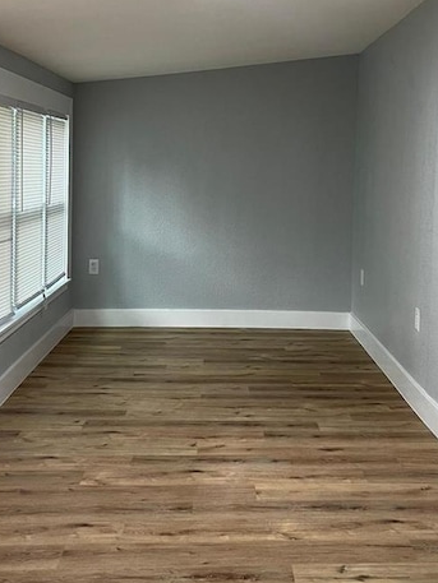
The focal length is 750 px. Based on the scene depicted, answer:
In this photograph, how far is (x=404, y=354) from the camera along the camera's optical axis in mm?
4377

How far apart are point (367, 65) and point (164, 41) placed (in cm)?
177

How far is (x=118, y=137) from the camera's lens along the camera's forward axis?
5.94m

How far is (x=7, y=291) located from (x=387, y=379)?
2350mm

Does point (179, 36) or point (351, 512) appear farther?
point (179, 36)

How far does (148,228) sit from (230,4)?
2.78 metres

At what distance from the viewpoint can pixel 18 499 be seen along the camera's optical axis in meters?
3.07

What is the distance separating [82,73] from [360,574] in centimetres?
405

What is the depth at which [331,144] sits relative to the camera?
5.92 meters

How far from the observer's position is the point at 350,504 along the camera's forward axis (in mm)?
3008

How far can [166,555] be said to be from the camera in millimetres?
2640

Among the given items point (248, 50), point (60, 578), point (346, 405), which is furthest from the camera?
point (248, 50)

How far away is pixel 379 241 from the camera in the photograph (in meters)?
5.02

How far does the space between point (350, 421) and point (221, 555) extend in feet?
5.01

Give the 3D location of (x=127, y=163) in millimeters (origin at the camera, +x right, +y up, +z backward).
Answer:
(-736, 1027, -5974)

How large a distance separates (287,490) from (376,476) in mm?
416

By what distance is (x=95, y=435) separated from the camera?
3758 mm

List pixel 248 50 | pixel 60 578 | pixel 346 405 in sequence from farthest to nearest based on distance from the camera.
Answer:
pixel 248 50
pixel 346 405
pixel 60 578

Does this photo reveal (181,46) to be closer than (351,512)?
No

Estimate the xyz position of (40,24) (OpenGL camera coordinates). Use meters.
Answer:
(-0.85, 1.27, -3.50)

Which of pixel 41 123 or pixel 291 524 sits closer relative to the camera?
pixel 291 524

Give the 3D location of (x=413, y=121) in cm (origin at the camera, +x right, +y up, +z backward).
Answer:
(109, 96, -412)

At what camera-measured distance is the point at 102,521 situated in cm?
289
